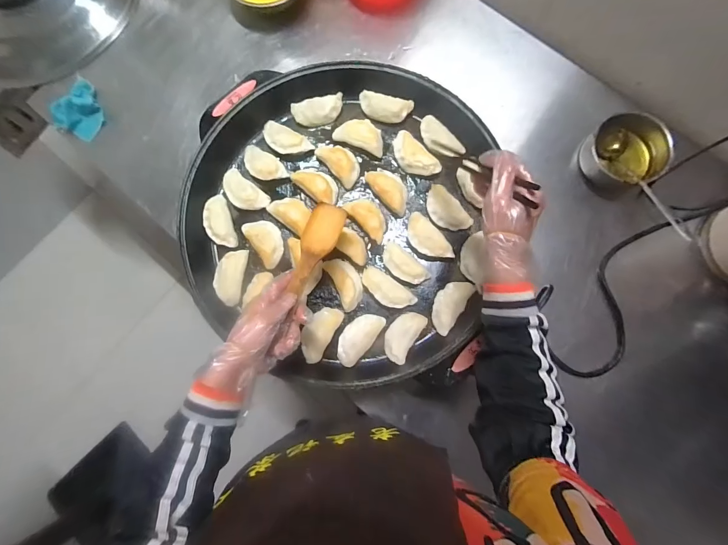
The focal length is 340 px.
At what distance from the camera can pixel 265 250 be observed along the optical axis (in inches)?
23.12

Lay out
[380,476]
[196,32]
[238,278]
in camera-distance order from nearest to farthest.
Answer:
1. [380,476]
2. [238,278]
3. [196,32]

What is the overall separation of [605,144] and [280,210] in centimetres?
62.8

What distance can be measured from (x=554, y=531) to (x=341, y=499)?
0.166m

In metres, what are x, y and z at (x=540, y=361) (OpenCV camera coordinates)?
(0.195, 0.098, 0.378)

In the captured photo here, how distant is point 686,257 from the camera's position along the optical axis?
0.630 meters

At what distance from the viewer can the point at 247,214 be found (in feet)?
2.043

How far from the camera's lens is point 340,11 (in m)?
0.751

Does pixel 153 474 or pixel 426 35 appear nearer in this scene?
pixel 153 474

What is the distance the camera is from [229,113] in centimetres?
59.2

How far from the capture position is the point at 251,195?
0.608 meters

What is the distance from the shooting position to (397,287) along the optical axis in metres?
0.573

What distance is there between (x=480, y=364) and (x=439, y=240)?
0.749 ft

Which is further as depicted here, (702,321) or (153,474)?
(702,321)

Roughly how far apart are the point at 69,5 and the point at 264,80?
51.7 centimetres

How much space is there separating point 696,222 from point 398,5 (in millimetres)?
757

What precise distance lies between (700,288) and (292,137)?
804mm

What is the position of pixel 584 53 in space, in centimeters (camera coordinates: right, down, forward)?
(45.0, -44.7, 69.8)

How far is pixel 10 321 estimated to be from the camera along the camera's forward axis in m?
1.519

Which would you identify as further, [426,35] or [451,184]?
[426,35]

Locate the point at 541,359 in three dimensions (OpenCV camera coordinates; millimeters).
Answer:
(199, 98, 384)

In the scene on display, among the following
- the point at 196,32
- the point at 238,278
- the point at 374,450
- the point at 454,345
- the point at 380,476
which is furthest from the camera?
the point at 196,32

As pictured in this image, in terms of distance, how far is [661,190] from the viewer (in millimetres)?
692
